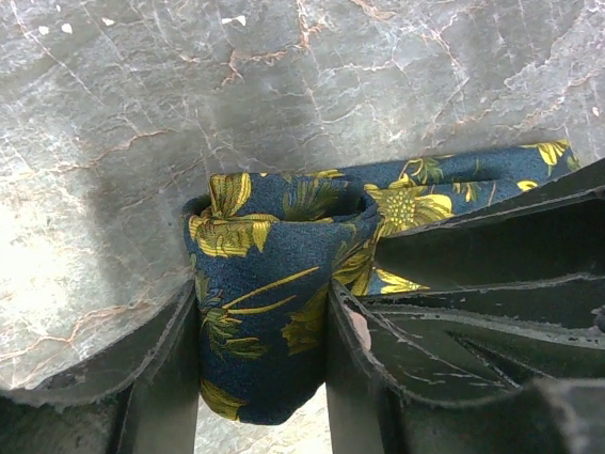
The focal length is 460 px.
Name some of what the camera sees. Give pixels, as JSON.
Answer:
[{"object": "navy tie", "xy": [268, 253]}]

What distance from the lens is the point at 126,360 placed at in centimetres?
8.1

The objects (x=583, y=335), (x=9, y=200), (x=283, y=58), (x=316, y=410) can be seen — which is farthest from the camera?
(x=316, y=410)

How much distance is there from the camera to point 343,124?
190 mm

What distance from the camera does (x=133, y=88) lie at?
15.8cm

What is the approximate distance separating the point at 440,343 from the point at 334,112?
10.2 cm

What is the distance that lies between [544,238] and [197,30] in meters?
0.13

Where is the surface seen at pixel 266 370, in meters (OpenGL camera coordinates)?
(-0.009, -0.037, -0.117)

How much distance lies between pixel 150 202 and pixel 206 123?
3.6 cm

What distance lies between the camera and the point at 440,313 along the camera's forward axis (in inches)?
4.84

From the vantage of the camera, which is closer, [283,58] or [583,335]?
[583,335]

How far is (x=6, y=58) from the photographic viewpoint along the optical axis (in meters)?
0.14

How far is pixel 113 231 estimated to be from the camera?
0.16 metres

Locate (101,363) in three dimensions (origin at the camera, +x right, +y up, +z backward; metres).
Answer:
(-0.036, -0.024, -0.080)

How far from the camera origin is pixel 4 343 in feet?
0.50

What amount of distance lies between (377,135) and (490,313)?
4.07 inches

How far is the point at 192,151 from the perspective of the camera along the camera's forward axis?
0.553 ft

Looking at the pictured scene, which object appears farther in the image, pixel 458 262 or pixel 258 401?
pixel 458 262
